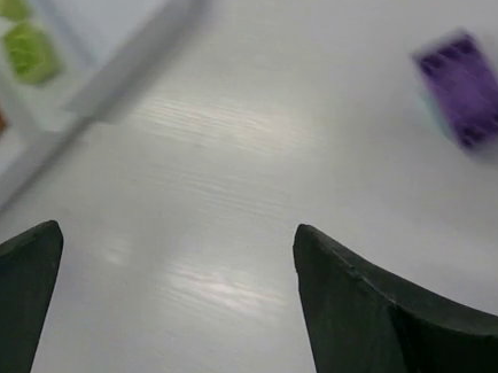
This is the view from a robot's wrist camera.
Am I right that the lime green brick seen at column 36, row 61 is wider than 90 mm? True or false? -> False.
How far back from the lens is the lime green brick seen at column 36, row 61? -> 0.390 m.
